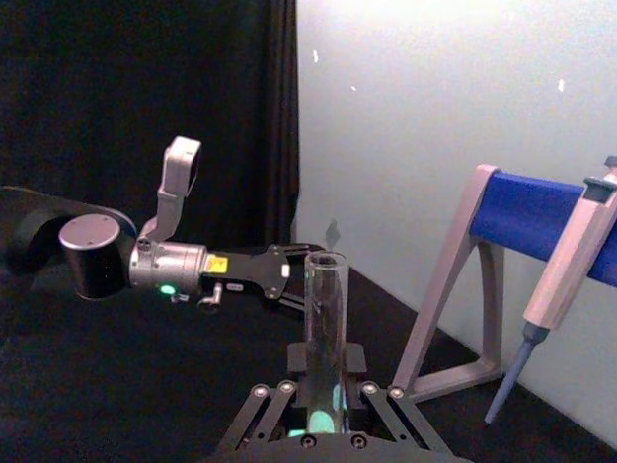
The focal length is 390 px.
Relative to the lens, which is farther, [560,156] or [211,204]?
[211,204]

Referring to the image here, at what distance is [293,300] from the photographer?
42.2 cm

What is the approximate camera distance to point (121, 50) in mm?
847

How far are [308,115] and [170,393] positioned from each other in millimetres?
744

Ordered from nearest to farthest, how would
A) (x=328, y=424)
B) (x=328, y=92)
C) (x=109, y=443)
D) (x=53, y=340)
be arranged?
(x=328, y=424) < (x=109, y=443) < (x=53, y=340) < (x=328, y=92)

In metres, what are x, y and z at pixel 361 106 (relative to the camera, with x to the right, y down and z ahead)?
(0.106, -0.250, 0.774)

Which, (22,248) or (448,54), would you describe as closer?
(22,248)

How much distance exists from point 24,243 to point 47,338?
0.181 metres

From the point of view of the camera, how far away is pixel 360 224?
0.815 meters

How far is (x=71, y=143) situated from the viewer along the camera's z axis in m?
0.844

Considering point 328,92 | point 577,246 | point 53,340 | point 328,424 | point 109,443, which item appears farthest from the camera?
point 328,92

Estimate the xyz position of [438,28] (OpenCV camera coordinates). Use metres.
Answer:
(0.195, -0.304, 0.577)

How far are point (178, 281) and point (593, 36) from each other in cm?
50.3

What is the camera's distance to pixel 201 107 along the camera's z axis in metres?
0.952

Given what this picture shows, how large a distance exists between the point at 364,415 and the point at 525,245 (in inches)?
11.06

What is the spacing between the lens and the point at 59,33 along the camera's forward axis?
2.588 feet

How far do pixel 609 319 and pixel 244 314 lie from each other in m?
0.470

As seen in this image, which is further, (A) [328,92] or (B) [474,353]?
(A) [328,92]

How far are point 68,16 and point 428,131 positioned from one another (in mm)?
761

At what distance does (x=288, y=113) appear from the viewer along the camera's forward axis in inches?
40.09

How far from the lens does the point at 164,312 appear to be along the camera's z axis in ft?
1.988

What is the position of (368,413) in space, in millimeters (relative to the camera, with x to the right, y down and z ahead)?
(21, 62, 132)

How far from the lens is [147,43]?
0.865 meters
